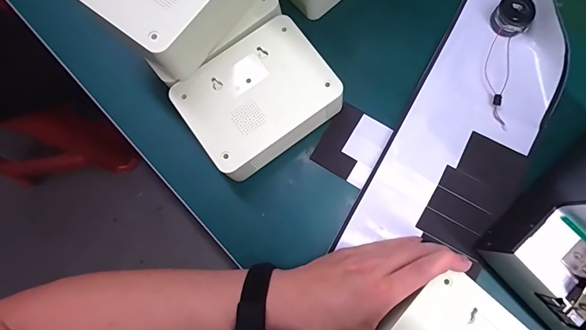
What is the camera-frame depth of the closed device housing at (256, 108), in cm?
36.1
